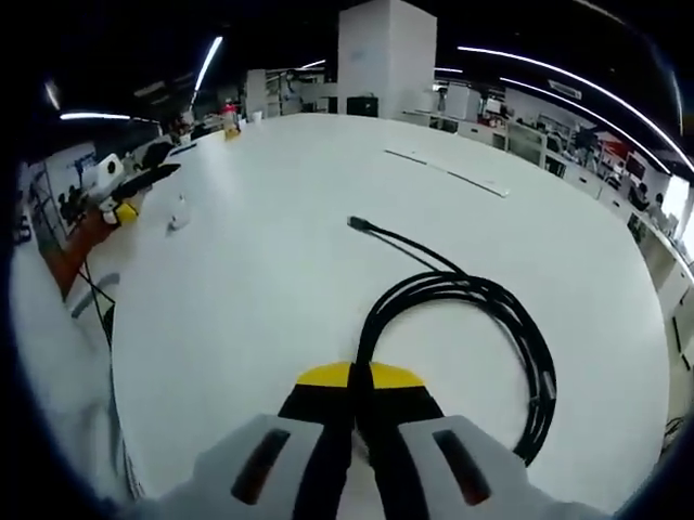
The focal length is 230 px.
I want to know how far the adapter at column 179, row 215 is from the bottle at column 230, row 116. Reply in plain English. Approximately 87.4 cm.
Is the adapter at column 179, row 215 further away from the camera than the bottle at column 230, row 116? no
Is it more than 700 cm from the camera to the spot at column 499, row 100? no
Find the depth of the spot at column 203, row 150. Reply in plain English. Estimated at 73.6 cm.
